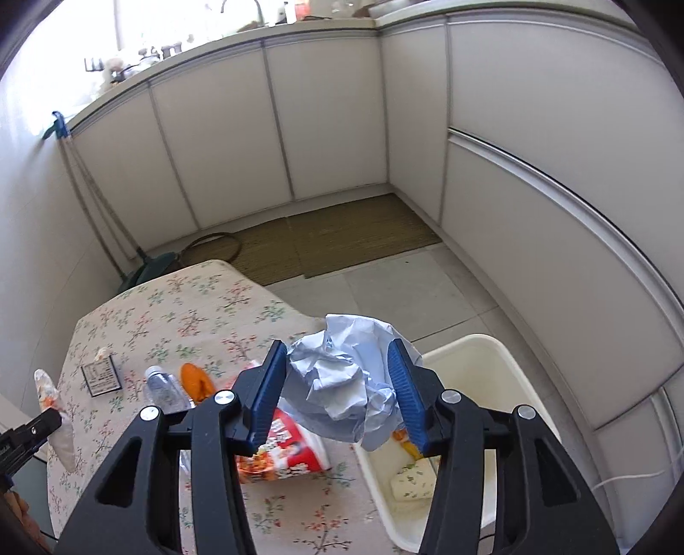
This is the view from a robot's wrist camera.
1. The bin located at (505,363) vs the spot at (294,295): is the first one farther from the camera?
no
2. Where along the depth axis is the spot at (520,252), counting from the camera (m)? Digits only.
0.467
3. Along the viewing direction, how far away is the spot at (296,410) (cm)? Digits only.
10.9
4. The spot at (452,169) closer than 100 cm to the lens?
yes
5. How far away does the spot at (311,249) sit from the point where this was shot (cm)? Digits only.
91.2
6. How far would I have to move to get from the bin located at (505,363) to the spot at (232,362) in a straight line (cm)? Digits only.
36.4
